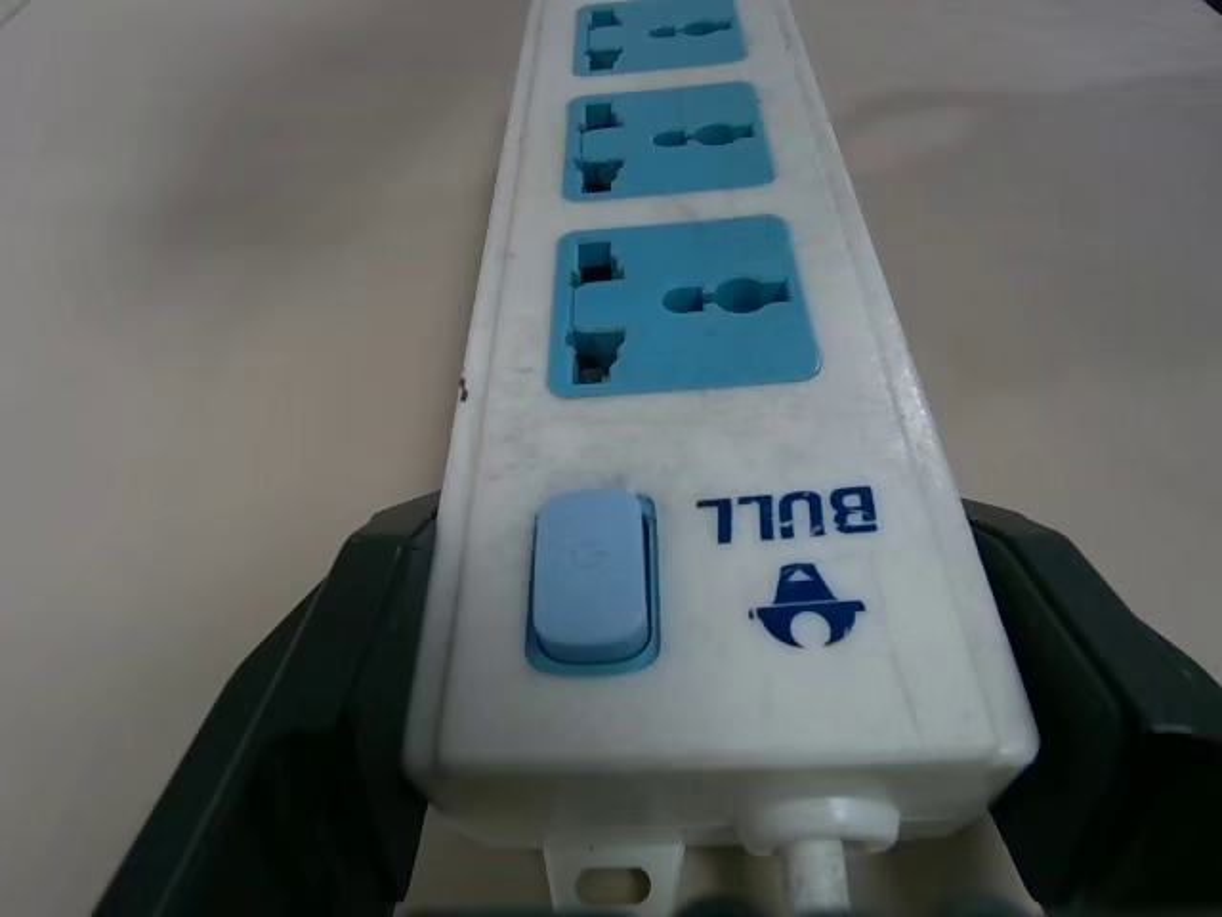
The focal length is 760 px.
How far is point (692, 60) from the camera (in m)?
0.138
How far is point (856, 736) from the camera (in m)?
0.063
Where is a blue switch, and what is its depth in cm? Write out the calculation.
Location: (592, 625)
Opposite edges: (591, 490), (591, 673)
Apparent size = 673 − 490 = 183 px
Actual size ≈ 1.8 cm
Distance = focal length × actual size ÷ apparent size = 760 × 1.8 ÷ 183 = 7.5 cm
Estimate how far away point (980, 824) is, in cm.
8.7
